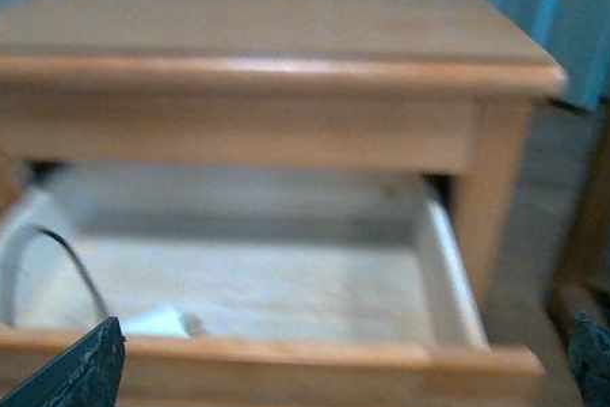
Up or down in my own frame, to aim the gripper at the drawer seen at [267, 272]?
down
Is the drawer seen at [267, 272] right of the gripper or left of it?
left
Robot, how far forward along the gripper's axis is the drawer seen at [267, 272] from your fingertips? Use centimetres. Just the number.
31.5
